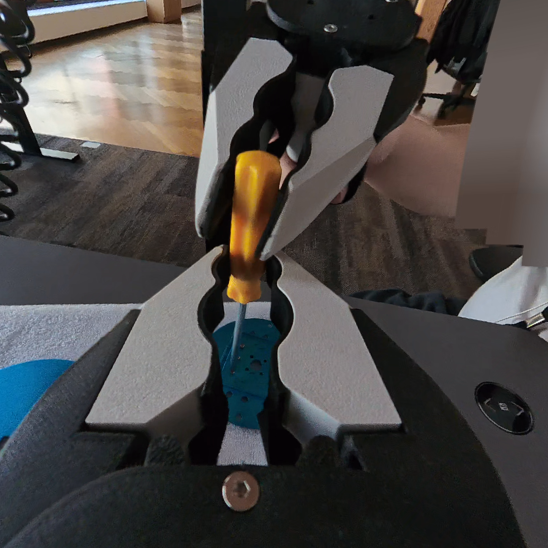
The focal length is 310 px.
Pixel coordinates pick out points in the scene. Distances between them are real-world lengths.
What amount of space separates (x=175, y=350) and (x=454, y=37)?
3.82 meters

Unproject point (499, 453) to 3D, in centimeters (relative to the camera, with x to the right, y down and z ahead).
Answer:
(13.6, 10.9, 19.5)

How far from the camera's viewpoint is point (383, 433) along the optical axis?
2.52 inches

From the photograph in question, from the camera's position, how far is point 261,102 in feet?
0.43

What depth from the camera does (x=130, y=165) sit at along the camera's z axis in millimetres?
1792

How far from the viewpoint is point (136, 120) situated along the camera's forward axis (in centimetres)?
230.0

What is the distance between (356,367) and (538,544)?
0.604 ft

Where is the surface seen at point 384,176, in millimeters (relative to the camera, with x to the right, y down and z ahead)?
(100, -89, 293)

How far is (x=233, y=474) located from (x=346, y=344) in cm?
4.5

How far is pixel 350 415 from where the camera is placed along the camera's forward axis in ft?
0.22

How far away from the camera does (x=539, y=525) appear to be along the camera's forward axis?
17.1 cm

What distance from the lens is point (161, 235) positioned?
4.523ft

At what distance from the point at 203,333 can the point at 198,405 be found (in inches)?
0.83

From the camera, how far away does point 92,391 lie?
6.7 centimetres

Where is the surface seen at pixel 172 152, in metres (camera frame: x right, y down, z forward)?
(-0.675, -0.790, 1.977)

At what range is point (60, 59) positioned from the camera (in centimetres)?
330.0

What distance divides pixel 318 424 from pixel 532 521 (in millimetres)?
193
